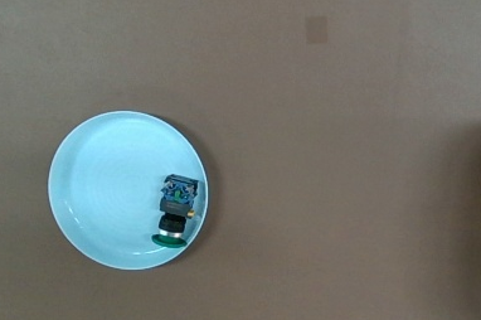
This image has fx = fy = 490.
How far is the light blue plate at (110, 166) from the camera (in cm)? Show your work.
True size: about 18.1 cm
Edge pixels: (73, 245), (182, 136)
Size in pixels = sqrt((182 - 73)^2 + (245 - 136)^2) = 154 px
Distance = focal length * true size / size in pixels = 490 * 18.1 / 154 = 57.6 cm
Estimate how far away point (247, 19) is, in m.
0.542
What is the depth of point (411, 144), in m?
0.554
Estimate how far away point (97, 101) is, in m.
0.560
